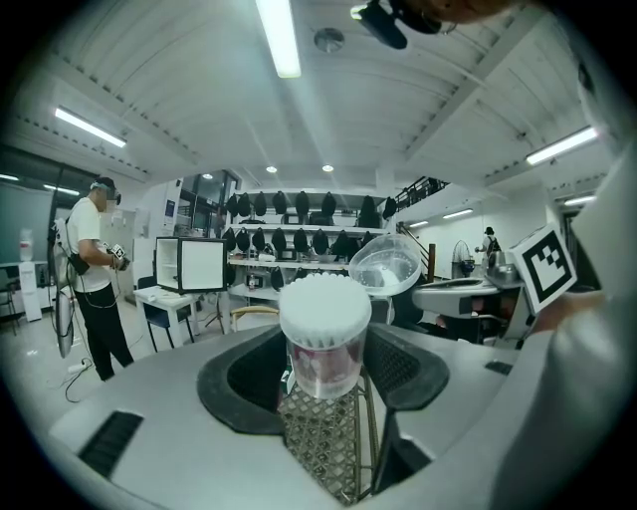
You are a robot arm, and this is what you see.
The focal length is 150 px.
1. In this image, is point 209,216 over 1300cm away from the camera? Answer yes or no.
No.
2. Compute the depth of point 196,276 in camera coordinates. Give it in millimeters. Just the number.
1000
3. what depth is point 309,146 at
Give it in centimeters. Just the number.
217.2
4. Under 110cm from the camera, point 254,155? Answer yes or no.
No.
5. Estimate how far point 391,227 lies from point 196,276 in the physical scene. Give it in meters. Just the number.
1.954
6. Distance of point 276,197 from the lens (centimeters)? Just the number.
153.9
